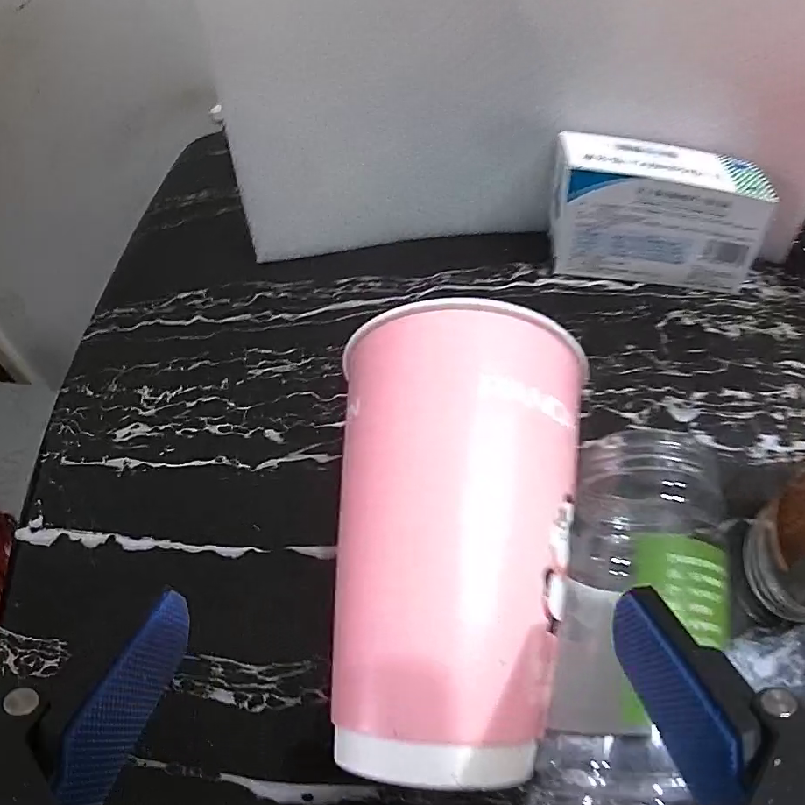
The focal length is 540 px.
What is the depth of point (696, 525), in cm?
14.5
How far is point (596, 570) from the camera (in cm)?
15.1
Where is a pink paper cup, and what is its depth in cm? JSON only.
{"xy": [457, 533], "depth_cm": 13.9}
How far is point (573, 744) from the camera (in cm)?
12.6
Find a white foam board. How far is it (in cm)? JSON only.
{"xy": [536, 60], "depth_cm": 21.3}
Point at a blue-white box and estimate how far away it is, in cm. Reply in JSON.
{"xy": [659, 214], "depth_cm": 24.2}
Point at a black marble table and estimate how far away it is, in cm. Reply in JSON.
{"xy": [203, 384], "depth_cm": 26.4}
